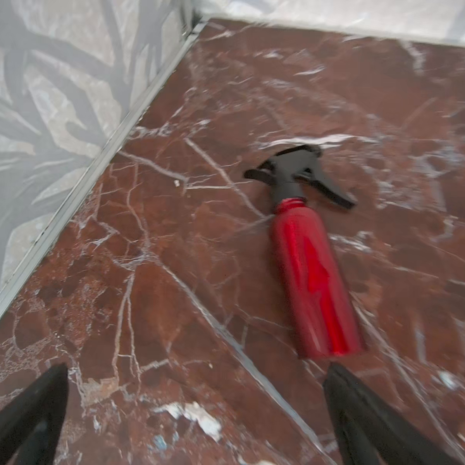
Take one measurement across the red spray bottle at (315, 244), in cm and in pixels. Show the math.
Real size ≈ 17.7 cm
Opposite edges: (287, 149), (349, 353)
Size in the image = √((349 − 287)² + (353 − 149)²) = 213 px
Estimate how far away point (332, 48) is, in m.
0.351
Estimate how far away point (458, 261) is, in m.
0.221
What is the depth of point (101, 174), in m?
0.329
